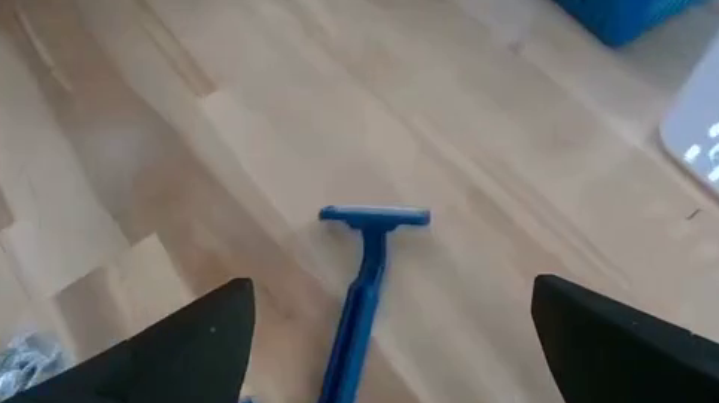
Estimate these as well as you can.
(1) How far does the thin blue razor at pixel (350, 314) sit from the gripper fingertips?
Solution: Around 0.062 m to the thin blue razor at pixel (350, 314).
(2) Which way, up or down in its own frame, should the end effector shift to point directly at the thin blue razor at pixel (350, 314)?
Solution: In the gripper's own frame, pointing straight at the thin blue razor at pixel (350, 314) requires the gripper to move down.
